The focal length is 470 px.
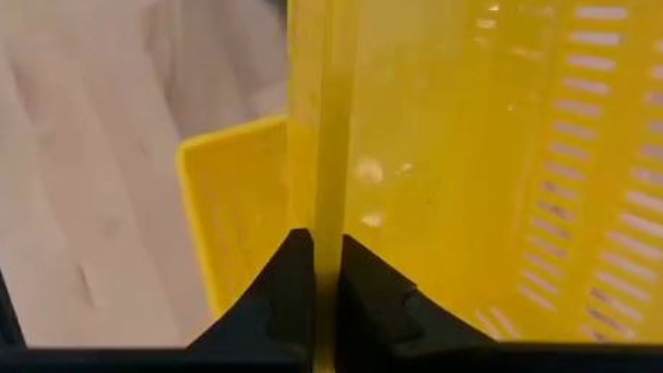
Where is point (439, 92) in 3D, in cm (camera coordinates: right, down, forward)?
(4.2, -3.7, 19.1)

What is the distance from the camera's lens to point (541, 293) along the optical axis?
218 millimetres

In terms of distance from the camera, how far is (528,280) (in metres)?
0.22

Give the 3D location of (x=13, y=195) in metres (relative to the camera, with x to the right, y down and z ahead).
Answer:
(-0.196, 0.006, 0.269)

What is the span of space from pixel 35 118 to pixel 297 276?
263mm

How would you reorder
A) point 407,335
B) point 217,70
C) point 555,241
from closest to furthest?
point 407,335, point 555,241, point 217,70

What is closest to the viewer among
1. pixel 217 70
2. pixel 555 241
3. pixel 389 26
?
pixel 389 26

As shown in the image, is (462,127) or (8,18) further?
(8,18)

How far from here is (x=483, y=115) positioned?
0.662 ft

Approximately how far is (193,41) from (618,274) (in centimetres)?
23.3

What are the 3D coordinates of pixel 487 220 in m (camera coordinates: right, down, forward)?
(0.068, 0.015, 0.221)

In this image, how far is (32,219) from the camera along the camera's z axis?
27.0 centimetres

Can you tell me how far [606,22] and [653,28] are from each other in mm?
16

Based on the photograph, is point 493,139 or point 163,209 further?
point 163,209

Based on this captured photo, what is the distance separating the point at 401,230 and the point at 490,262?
5.2 cm

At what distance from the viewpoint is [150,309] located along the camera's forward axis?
0.889ft

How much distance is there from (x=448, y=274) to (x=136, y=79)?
20.1cm

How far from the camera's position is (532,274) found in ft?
0.73

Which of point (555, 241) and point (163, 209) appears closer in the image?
point (555, 241)

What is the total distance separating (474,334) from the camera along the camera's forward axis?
6.7cm

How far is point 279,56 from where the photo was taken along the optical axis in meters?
0.26

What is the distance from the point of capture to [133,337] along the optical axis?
0.892 ft

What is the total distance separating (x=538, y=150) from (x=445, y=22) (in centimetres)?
7.1
